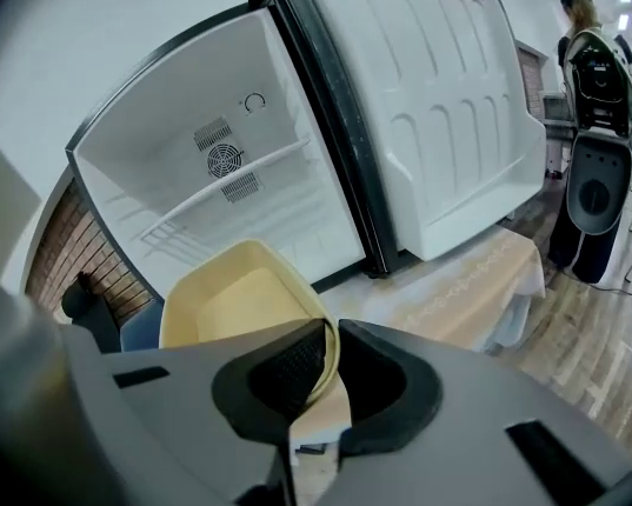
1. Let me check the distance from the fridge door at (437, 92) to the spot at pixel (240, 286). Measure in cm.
35 centimeters
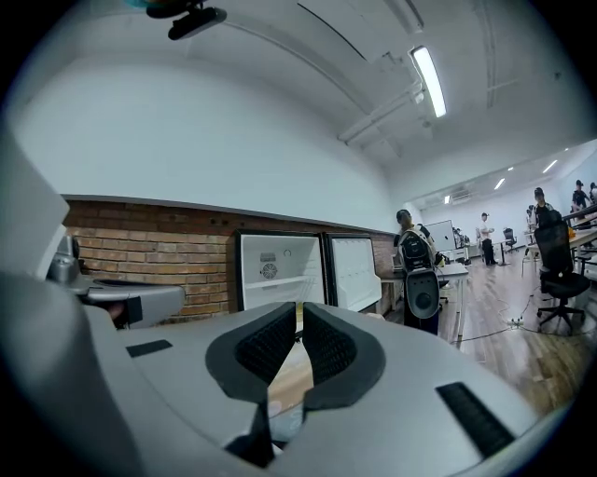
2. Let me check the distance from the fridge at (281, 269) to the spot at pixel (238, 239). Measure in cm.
37 centimeters
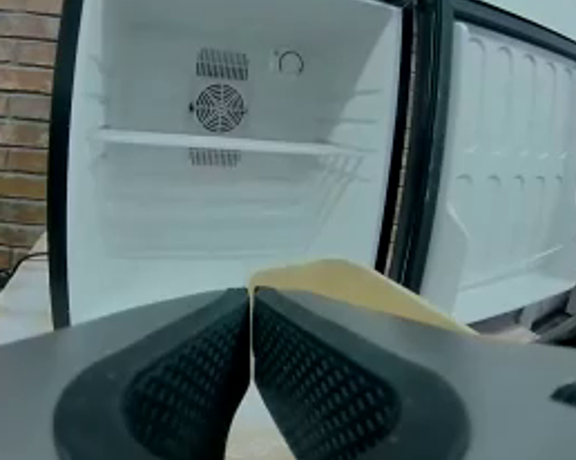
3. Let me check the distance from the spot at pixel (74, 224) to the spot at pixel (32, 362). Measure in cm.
31 centimeters
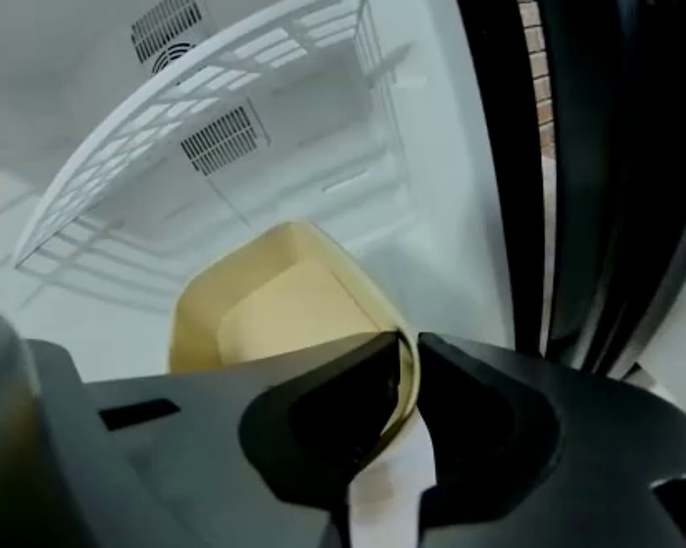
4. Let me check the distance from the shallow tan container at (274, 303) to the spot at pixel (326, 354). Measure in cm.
12 centimeters
